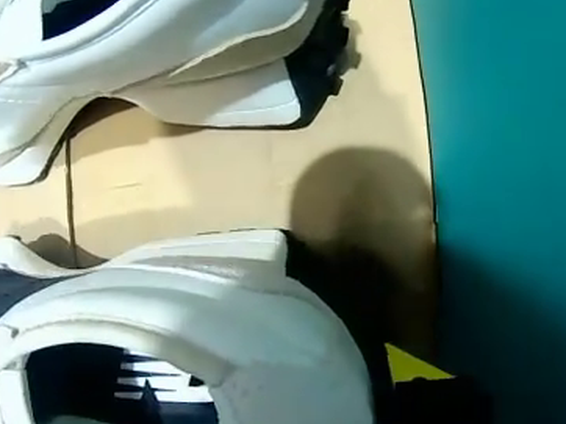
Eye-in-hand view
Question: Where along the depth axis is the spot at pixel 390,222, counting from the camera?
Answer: 15.1 centimeters.

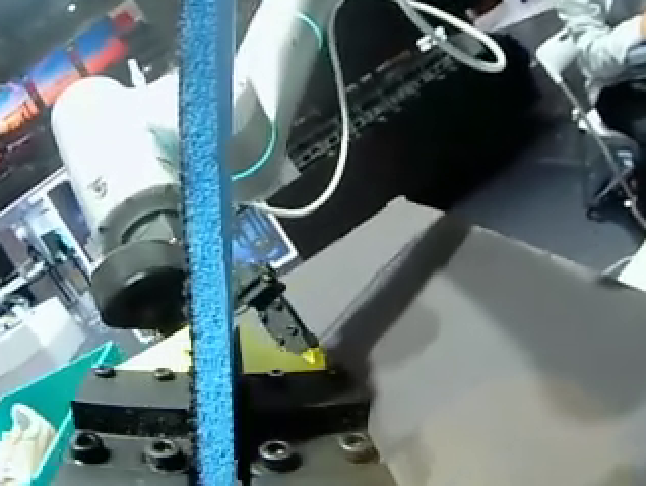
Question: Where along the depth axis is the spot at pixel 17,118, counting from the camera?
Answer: 448.0 centimeters.

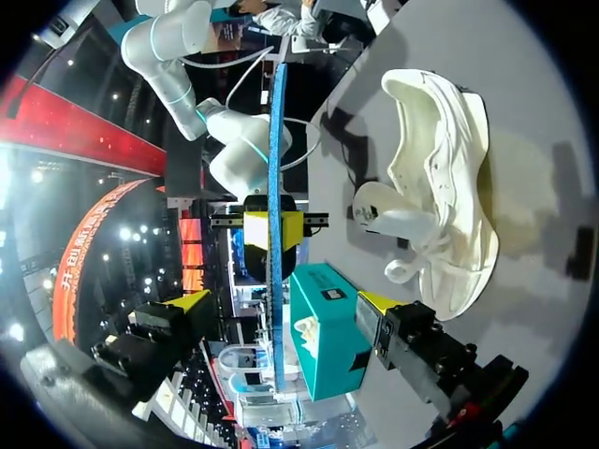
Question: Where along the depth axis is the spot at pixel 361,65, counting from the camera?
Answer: 35.7 centimeters.

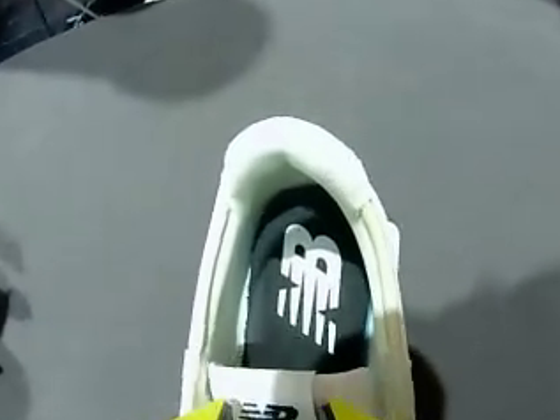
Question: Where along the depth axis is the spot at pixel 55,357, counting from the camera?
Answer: 22.9 centimeters.

